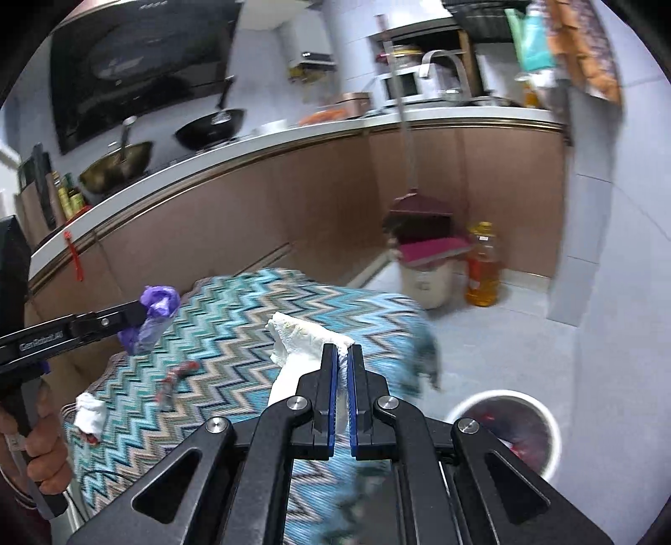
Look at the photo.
* **Distance (the white paper towel at pixel 300,342, the point at 411,124) (m):** 1.131
* **the point at 243,406 observed depth (m):** 0.296
* **the white paper towel at pixel 300,342 depth (from camera) (m):** 0.140
* **lens-to-zigzag-cloth table at pixel 251,310 distance (m):** 0.479
* **distance from camera to the point at 526,191 (m):** 0.787
* **range to the point at 313,176 (m):** 0.912
